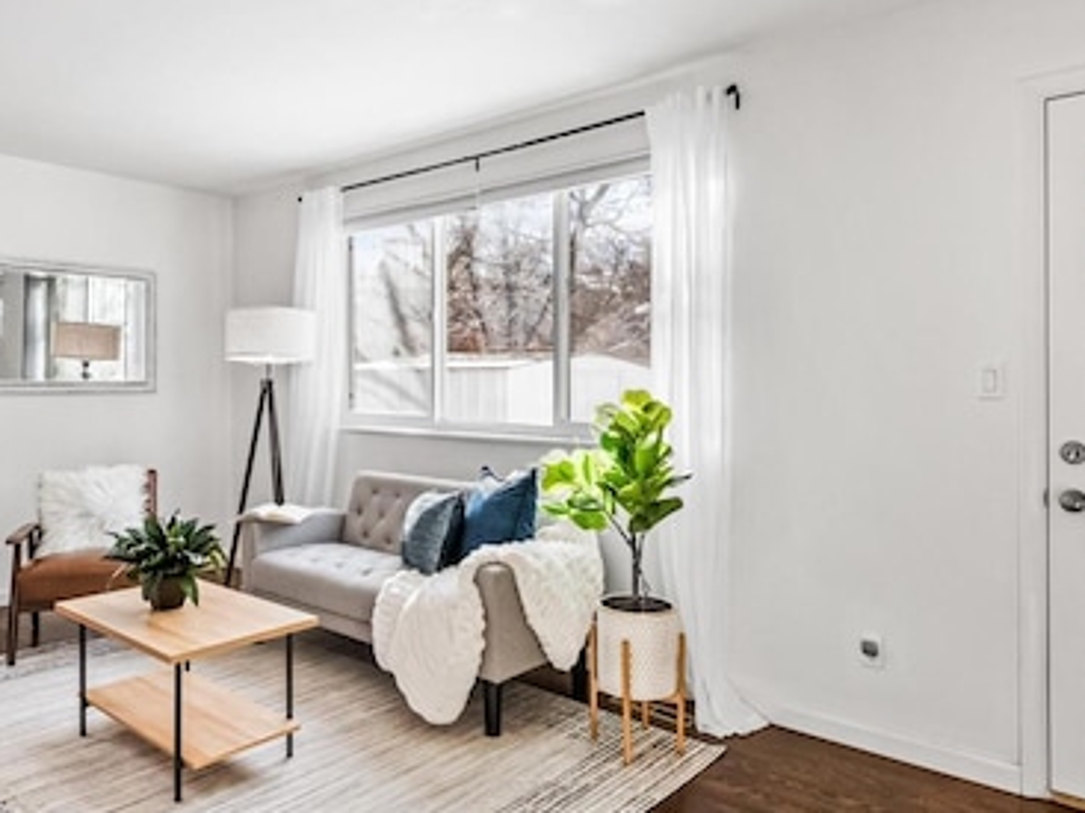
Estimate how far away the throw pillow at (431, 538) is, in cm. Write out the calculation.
Opposite edges: (433, 492), (432, 574)
True span: about 34.5 cm
Apparent span = sqrt((433 - 432)^2 + (574 - 492)^2) = 82 px
Focal length: about 850 px
Depth = focal length * true span / apparent span = 850 * 34.5 / 82 = 357.6 cm
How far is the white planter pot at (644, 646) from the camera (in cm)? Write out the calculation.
Opposite edges: (640, 611), (640, 703)
True span: about 31.3 cm
Apparent span = 703 - 611 = 92 px
Depth = focal length * true span / apparent span = 850 * 31.3 / 92 = 289.2 cm
